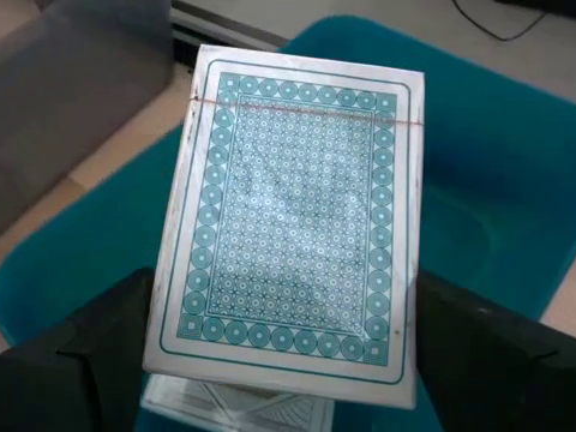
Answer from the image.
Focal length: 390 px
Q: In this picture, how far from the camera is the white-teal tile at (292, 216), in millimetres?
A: ~95 millimetres
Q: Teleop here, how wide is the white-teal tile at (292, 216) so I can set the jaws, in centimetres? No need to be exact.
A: ~6 centimetres
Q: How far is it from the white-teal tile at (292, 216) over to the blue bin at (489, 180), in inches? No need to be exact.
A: ~5 inches
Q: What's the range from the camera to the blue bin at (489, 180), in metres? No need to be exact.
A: ~0.17 metres
